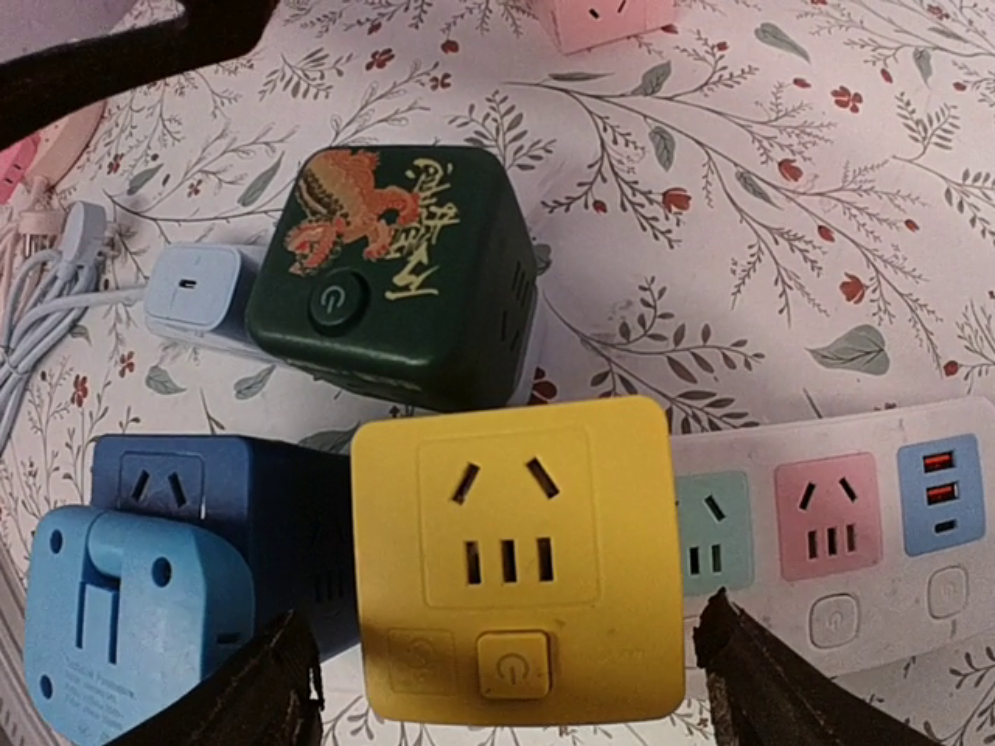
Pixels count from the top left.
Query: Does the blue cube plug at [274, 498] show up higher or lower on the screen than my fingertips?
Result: The blue cube plug at [274, 498] is higher in the image.
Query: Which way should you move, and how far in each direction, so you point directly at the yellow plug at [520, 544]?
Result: 2 millimeters to the right and 23 millimeters up, roughly.
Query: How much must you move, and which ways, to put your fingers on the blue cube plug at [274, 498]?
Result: You'd move 51 millimeters to the left, 16 millimeters up and 23 millimeters forward.
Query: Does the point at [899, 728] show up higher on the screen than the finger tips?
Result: No.
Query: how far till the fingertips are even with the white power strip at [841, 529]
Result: Around 31 millimeters to go.
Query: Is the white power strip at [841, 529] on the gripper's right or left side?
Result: Pretty sure it's right.
